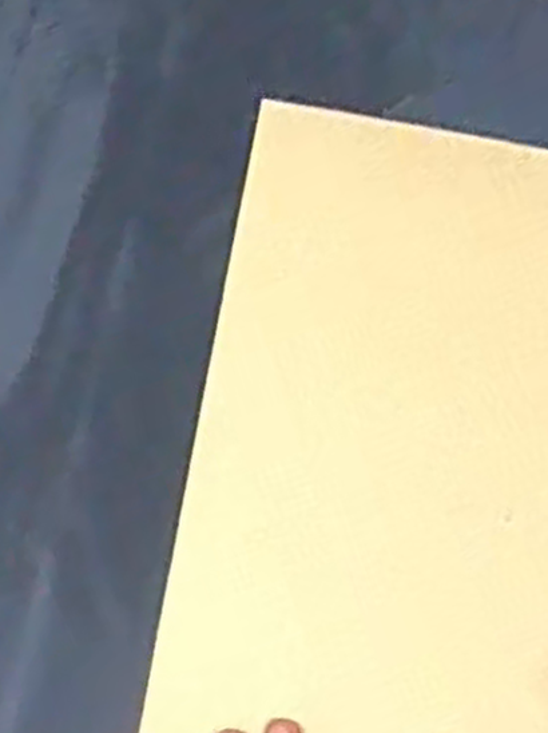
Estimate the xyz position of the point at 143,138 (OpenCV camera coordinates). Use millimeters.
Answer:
(-82, -141, 663)

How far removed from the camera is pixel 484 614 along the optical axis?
1.815 feet

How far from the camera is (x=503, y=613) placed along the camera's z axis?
55.4cm

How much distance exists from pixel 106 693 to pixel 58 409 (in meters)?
0.151

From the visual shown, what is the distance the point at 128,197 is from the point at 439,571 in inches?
11.00

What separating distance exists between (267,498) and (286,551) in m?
0.030

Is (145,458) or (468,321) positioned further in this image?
(468,321)

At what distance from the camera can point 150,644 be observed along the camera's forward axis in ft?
1.687

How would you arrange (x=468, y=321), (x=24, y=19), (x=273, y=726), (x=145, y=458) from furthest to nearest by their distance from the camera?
(x=24, y=19), (x=468, y=321), (x=145, y=458), (x=273, y=726)

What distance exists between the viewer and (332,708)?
524 mm

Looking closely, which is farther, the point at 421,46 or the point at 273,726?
the point at 421,46

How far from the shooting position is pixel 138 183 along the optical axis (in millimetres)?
641

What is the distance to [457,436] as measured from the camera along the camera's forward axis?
585mm

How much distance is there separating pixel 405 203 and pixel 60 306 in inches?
8.05

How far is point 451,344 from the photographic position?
0.603 meters

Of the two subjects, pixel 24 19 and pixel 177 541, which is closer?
pixel 177 541

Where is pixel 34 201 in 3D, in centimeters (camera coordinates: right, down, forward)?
(-14.7, -10.1, 64.3)

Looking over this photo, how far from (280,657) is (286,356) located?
0.531 feet

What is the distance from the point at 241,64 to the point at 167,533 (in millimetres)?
328

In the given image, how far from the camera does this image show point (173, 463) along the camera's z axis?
0.554m

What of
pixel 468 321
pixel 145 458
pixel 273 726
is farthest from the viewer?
pixel 468 321

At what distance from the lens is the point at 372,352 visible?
1.948 ft

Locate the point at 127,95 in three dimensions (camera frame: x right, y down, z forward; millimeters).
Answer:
(-93, -171, 674)
